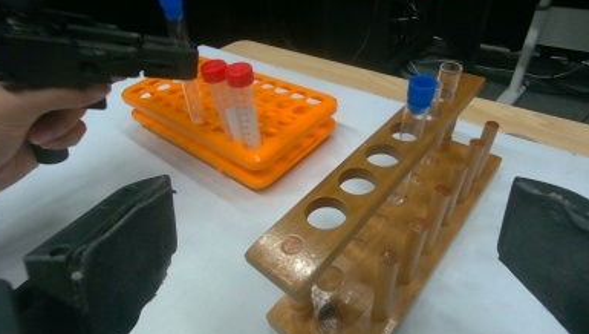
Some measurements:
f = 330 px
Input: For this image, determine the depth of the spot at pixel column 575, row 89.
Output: 150.9 centimetres
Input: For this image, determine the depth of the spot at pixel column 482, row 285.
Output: 22.3 centimetres
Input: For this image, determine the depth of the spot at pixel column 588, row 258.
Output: 6.5 centimetres
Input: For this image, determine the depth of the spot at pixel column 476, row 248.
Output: 24.6 centimetres
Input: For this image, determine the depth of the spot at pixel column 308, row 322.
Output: 20.3 centimetres
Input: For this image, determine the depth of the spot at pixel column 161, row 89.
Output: 39.9 centimetres
